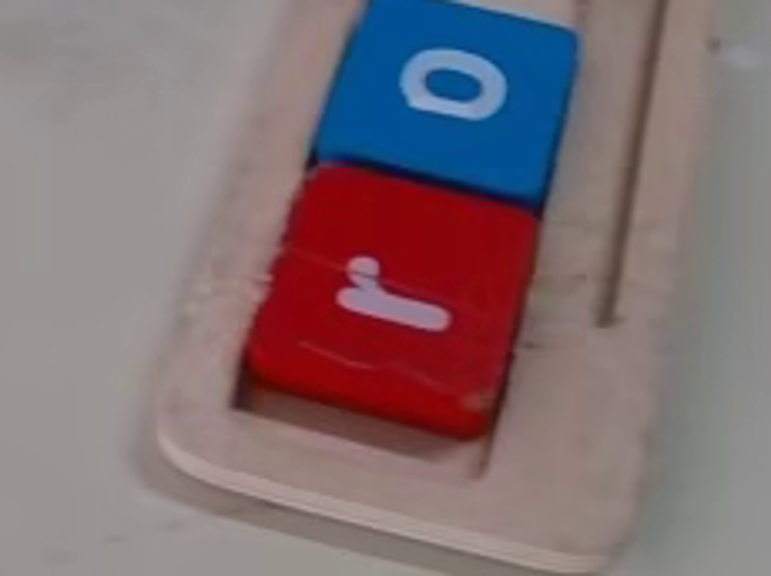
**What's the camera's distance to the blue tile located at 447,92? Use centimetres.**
17.9 centimetres.

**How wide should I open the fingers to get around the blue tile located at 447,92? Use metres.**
0.030 metres.

